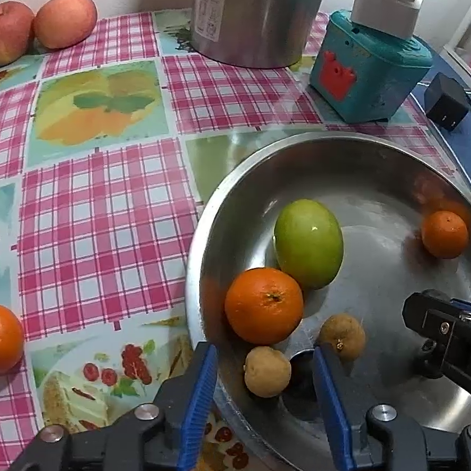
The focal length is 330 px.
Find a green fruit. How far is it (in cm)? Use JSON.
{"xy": [309, 242], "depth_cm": 16.8}
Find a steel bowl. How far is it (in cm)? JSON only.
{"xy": [203, 237], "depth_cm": 16.0}
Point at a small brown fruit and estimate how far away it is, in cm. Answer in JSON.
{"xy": [342, 336], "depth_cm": 16.4}
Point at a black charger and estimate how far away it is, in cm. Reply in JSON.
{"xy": [447, 107], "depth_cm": 28.3}
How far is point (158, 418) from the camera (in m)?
0.071
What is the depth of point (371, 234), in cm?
22.1
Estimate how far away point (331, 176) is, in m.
0.220
